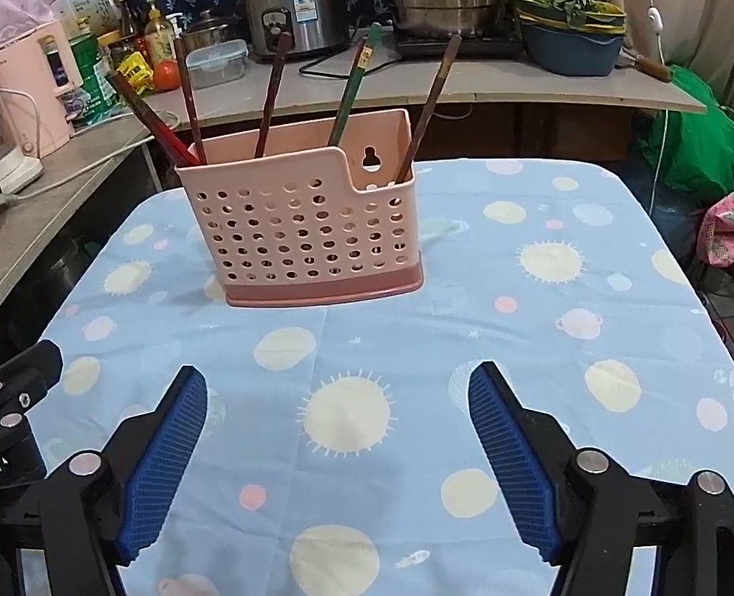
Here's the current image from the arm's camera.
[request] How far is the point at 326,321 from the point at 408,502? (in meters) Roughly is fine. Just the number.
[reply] 0.17
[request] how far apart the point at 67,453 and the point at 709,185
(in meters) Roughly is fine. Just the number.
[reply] 1.21
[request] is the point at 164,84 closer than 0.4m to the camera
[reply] No
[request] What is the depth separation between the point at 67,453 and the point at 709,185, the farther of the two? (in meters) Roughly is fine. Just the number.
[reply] 0.49
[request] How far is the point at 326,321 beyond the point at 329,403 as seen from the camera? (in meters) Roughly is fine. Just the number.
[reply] 0.06
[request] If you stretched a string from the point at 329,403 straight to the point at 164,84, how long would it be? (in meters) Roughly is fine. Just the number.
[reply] 0.93
